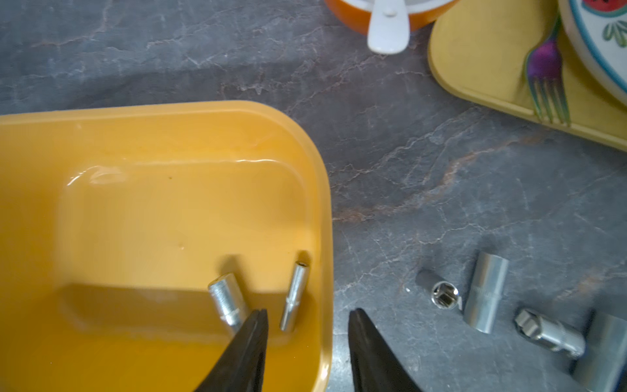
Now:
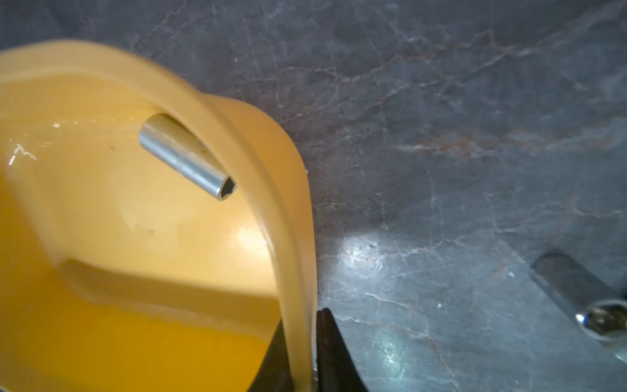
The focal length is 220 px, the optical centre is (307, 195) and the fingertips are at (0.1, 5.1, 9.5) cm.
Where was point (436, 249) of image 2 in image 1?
[361, 282]
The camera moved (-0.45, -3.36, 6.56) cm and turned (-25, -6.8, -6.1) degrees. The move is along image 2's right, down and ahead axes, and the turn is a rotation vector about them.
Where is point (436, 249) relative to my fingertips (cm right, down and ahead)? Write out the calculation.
Match in image 1: (361, 282)
Lens distortion: small, but non-square pixels can throw off triangulation
Depth by eye ≈ 10.8 cm
Right of the camera ≈ 6.4 cm
Down from the camera ≈ 2.5 cm
Offset = (right, down, depth) − fingertips = (6.4, 2.5, 10.8) − (0.1, 5.1, 9.5) = (6.3, -2.6, 1.3) cm
Between the fingers? no
